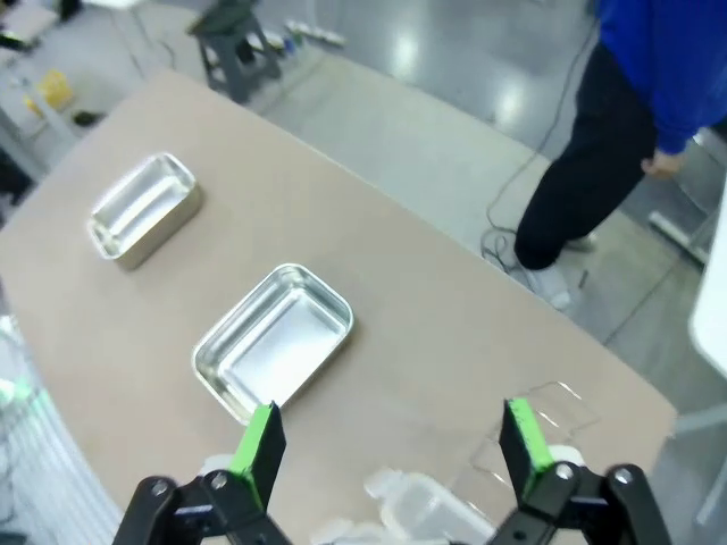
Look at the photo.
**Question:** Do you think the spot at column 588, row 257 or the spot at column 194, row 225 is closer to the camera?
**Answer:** spot at column 194, row 225

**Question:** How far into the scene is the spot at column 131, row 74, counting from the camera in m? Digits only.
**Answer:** 2.29

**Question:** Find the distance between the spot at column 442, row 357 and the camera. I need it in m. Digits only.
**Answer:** 0.49

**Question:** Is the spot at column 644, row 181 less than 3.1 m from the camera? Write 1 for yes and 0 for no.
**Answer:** 1

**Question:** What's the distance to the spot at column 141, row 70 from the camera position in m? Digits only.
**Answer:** 2.12

